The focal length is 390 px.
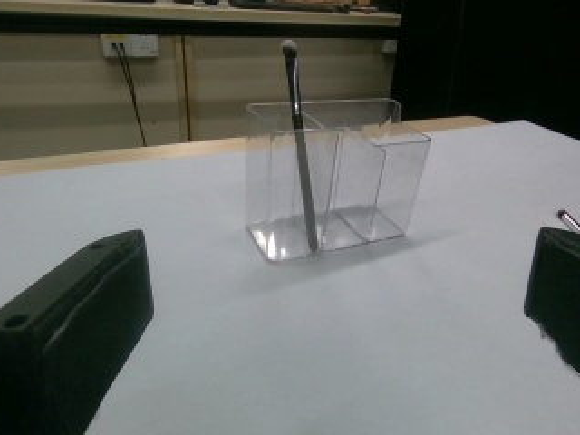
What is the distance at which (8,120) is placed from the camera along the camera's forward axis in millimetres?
1240

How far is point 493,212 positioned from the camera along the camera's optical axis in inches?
14.74

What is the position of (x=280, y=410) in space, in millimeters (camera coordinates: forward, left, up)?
(189, 5, -93)

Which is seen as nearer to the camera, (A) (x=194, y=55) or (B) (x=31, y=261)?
(B) (x=31, y=261)

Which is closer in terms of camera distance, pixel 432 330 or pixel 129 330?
pixel 129 330

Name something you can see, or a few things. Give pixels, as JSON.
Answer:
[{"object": "clear plastic two-compartment holder", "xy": [332, 178]}]

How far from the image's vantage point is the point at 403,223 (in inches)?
12.55

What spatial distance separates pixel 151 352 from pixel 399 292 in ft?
0.53

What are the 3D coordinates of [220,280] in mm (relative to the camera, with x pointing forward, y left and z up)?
(267, 47, -42)

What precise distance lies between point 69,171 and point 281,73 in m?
1.35

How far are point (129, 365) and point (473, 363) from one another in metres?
0.19

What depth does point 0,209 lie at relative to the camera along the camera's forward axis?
0.32 metres

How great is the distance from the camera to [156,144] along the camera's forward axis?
149.8cm

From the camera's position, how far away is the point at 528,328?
0.807ft

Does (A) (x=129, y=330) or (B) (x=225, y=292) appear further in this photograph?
(B) (x=225, y=292)

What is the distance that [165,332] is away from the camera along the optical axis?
225 millimetres

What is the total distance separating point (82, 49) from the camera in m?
1.24

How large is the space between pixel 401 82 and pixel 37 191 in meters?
1.33
